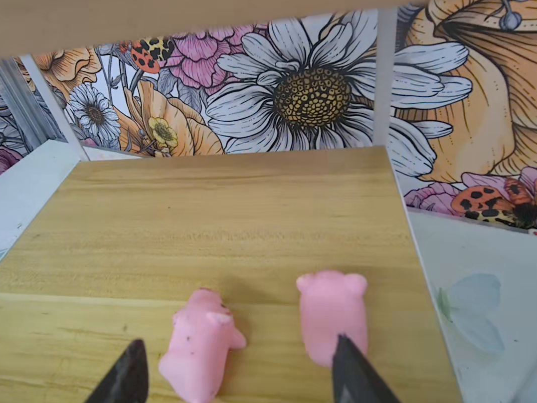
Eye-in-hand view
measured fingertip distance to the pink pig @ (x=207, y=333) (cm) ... 6.7
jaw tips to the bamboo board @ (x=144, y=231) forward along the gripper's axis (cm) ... 14.1
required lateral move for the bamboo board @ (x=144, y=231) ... left
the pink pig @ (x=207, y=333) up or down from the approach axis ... down
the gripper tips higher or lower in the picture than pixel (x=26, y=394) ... higher
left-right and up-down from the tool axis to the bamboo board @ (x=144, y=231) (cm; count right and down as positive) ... (-6.8, 6.6)
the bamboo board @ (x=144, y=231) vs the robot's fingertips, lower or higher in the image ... higher
